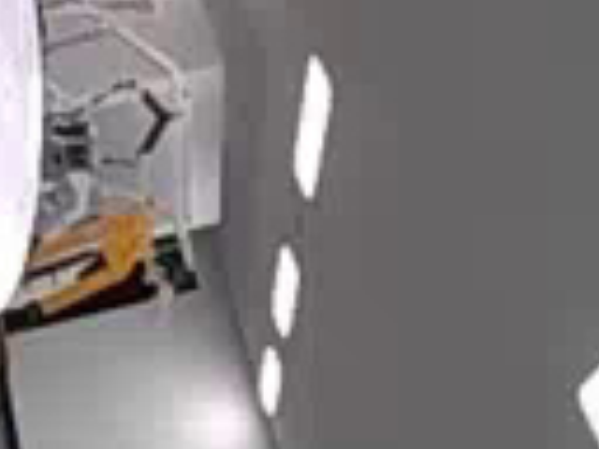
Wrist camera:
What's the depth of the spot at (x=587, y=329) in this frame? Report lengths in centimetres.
358.1 centimetres.
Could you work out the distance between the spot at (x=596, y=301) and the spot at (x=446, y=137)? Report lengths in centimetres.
102.0 centimetres.
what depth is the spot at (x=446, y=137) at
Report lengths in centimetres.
424.2 centimetres.
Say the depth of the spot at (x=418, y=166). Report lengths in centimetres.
460.3 centimetres.
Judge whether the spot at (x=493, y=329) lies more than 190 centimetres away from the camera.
Yes.
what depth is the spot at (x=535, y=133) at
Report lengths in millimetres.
3552 millimetres.
